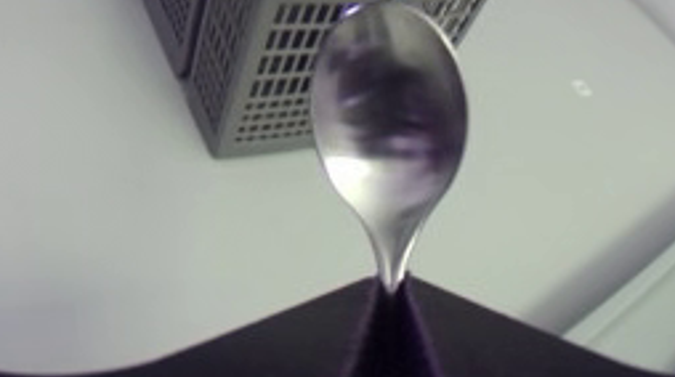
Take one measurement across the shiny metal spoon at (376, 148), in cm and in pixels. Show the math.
Real span ≈ 2.5 cm
Endpoints: (317, 148), (463, 148)
Span in the image = 463 − 317 = 146 px
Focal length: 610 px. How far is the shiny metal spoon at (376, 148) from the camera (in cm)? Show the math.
Depth = focal length × real span ÷ span in the image = 610 × 2.5 ÷ 146 = 10.4 cm
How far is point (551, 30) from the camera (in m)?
0.576
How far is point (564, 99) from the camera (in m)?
0.495
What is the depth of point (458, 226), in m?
0.349
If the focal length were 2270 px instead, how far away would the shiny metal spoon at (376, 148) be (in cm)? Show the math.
Depth = focal length × real span ÷ span in the image = 2270 × 2.5 ÷ 146 = 38.9 cm
